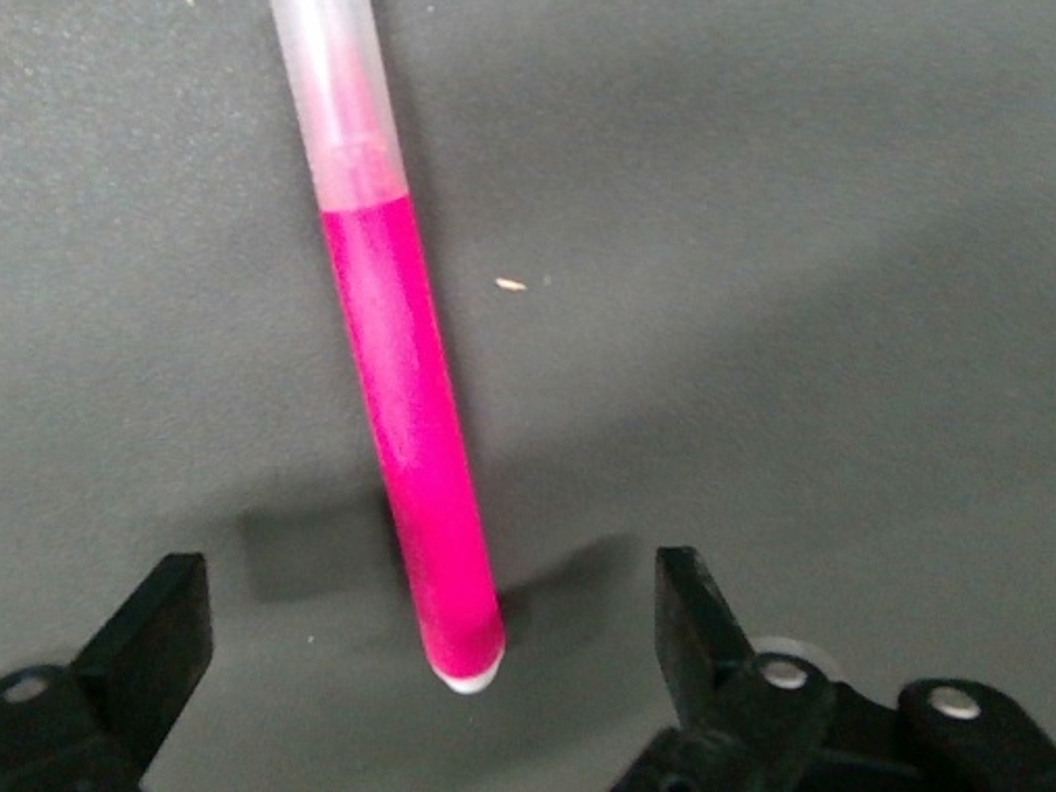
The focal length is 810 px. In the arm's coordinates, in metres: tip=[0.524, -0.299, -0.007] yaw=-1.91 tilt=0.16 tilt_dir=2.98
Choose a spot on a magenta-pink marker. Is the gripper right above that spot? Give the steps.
Magenta-pink marker: pixel (402, 420)
Spot straight below the gripper: (436, 606)
Offset right in the picture ≈ -0.005 m
Offset up in the picture ≈ 0.044 m
Picture right, in the arm's axes = (cos(yaw), sin(yaw)) = (cos(-1.91), sin(-1.91)) = (-0.333, -0.943)
Picture up, in the arm's axes = (-sin(yaw), cos(yaw)) = (0.943, -0.333)
Move = offset right × picture right + offset up × picture up = -0.005 × (-0.333, -0.943) + 0.044 × (0.943, -0.333) = (0.043, -0.010) m
Target = tip + move = (0.524, -0.299) + (0.043, -0.010) = (0.567, -0.309) m
Length of the move = √(0.043² + (-0.010)²) = 0.044 m
Lined up (within 0.02 m)? 0.044 ≥ 0.02, so no
